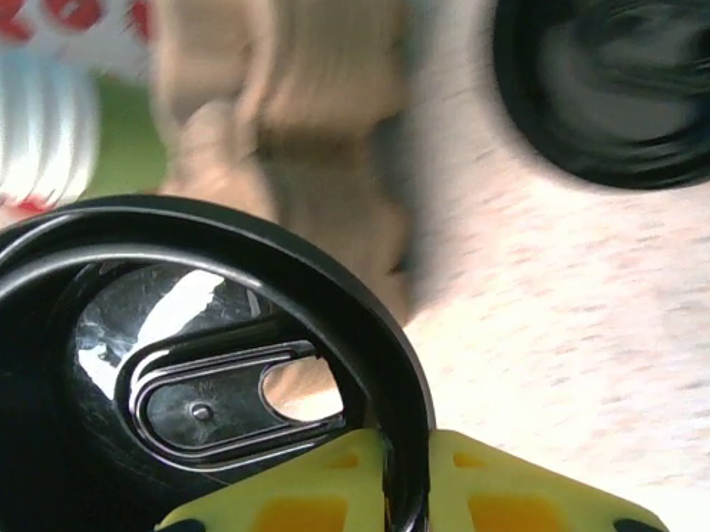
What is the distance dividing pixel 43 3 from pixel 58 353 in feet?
1.280

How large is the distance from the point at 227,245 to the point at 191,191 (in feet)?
0.606

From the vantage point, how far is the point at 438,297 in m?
0.272

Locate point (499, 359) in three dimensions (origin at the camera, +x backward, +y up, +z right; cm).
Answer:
(-24.8, -4.2, 6.5)

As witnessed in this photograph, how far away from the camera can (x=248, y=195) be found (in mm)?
211

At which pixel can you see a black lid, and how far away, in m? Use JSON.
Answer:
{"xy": [81, 374], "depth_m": 0.113}

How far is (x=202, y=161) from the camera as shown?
23.9cm

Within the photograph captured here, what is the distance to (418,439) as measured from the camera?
9.0 cm

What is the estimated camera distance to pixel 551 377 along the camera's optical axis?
0.755 ft

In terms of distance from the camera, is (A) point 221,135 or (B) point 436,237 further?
(B) point 436,237

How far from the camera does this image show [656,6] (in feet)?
0.490

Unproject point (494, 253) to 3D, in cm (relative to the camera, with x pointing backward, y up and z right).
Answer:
(-24.8, 0.6, 6.2)

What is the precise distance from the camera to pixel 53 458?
116 millimetres

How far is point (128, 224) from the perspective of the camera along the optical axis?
8.5 centimetres

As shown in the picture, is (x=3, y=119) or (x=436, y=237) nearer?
(x=436, y=237)

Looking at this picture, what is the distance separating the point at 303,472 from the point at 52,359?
0.062 meters

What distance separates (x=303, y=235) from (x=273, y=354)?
0.349 ft

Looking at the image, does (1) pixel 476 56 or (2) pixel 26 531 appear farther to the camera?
(1) pixel 476 56
